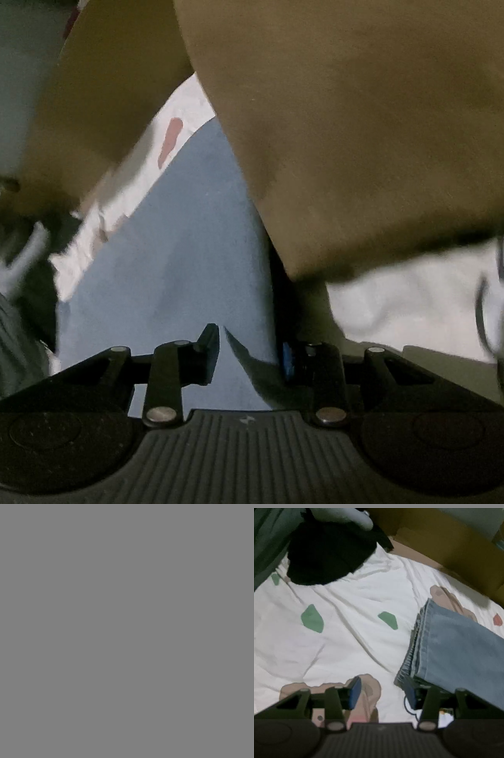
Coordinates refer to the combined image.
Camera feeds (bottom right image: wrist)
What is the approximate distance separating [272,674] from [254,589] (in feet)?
0.897

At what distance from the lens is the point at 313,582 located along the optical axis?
0.407 metres

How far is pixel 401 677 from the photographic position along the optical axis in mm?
329

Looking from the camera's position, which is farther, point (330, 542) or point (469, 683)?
point (330, 542)

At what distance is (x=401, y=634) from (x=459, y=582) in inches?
14.62

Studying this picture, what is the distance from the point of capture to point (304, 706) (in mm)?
73

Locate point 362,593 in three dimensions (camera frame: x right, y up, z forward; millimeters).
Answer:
(-45, 109, 423)

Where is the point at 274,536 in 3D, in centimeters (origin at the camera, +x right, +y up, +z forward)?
(-30.2, 28.9, 32.1)

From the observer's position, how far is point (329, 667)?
326mm

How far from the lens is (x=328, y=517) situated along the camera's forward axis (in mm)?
386

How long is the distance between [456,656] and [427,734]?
1.070 ft

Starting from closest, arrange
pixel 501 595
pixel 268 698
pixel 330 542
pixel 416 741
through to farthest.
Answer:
pixel 416 741 < pixel 268 698 < pixel 330 542 < pixel 501 595

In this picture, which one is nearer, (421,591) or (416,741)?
(416,741)

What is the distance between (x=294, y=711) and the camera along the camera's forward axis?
0.218 ft

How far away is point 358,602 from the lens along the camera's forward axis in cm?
40.8

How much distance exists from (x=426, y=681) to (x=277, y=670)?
320 millimetres

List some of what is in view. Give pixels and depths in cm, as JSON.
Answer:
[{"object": "white printed bedsheet", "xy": [352, 595], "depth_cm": 41.3}, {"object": "black garment", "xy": [328, 555], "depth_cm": 40.1}]

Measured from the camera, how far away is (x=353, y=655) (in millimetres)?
347
